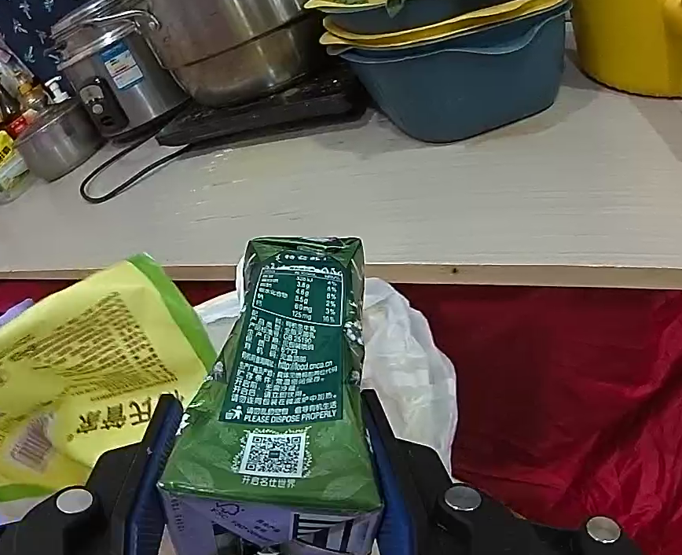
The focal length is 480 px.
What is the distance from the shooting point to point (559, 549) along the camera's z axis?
0.229ft

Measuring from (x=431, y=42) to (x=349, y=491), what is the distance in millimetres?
320

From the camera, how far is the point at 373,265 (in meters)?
0.317

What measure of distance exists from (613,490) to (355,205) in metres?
0.511

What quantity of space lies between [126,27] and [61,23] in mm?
131

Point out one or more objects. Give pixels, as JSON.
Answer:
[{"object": "yellow pot", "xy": [651, 3]}]

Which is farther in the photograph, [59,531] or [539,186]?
[539,186]

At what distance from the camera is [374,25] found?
0.326 meters

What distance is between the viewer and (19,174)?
84.6cm

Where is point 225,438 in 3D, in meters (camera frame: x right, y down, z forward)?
(-0.023, 0.032, 0.092)

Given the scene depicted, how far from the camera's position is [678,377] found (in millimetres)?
442

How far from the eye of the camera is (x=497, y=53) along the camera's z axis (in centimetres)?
32.1

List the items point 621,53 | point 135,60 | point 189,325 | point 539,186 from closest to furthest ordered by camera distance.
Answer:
point 189,325
point 539,186
point 621,53
point 135,60

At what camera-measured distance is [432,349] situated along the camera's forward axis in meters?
0.257

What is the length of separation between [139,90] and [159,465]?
0.757 metres

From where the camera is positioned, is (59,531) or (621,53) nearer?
(59,531)

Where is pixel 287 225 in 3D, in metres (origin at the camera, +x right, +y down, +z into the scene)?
(-0.042, -0.042, 0.389)

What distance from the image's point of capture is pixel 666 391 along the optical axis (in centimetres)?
45.3
